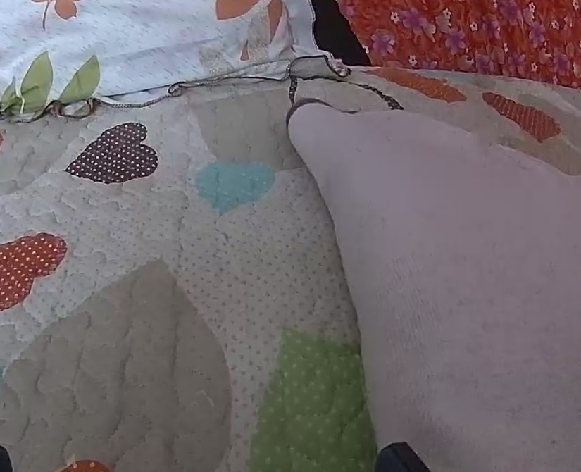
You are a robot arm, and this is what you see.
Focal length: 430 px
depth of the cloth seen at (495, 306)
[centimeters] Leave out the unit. 15.5
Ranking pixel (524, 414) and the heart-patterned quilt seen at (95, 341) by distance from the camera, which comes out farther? heart-patterned quilt seen at (95, 341)
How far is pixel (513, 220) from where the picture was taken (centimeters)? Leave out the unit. 21.0
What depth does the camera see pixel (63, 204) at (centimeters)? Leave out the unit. 26.5
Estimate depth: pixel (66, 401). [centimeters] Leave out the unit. 15.7
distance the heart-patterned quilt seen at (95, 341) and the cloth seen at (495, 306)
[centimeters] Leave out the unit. 17.5
